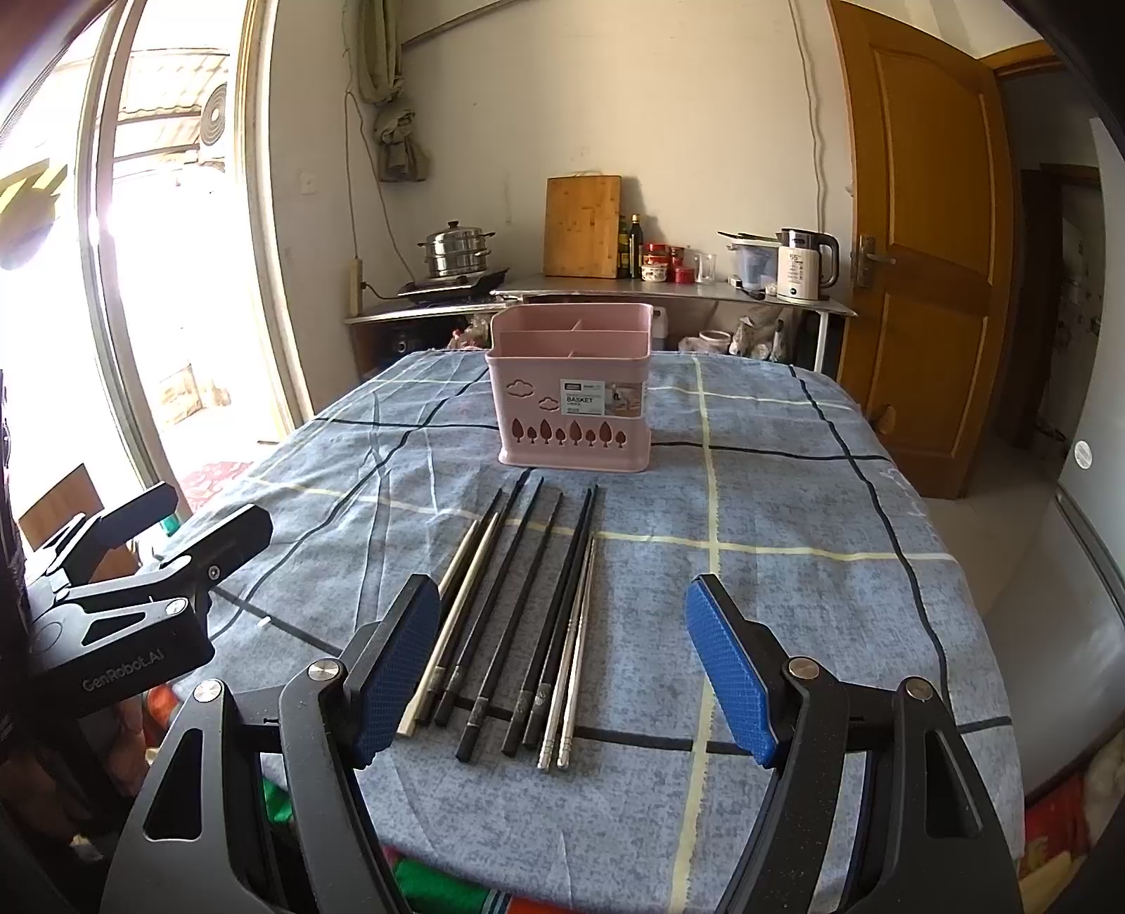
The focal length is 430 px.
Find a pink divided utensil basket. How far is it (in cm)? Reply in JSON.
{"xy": [568, 369], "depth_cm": 36.5}
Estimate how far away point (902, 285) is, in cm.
102.8
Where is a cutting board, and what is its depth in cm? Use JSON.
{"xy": [583, 207], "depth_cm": 149.8}
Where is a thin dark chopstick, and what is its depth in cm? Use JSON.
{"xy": [498, 661], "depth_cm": 23.3}
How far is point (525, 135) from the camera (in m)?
1.415
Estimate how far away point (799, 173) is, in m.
1.208
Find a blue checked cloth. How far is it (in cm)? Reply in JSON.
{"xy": [767, 486], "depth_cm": 35.9}
